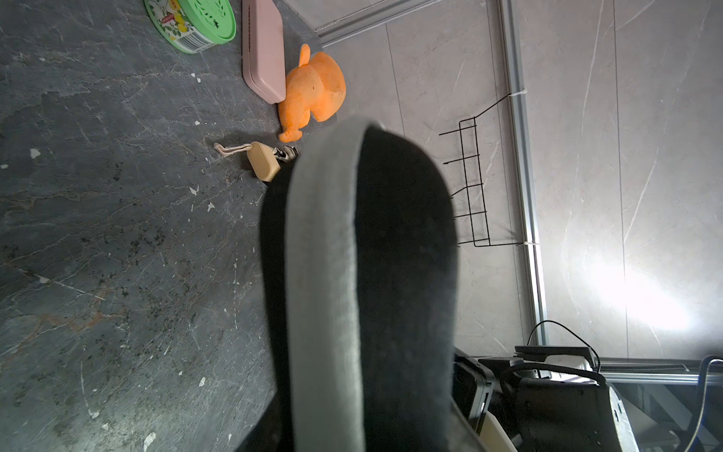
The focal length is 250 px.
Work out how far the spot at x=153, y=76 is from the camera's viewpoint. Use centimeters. 24.9 cm
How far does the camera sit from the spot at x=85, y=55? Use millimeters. 199 mm
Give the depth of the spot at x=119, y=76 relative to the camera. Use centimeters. 22.0 cm
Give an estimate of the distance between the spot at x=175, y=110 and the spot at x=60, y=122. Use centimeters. 9.6 cm
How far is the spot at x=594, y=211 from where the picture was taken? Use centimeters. 65.0 cm
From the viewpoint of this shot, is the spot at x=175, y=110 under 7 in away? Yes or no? no
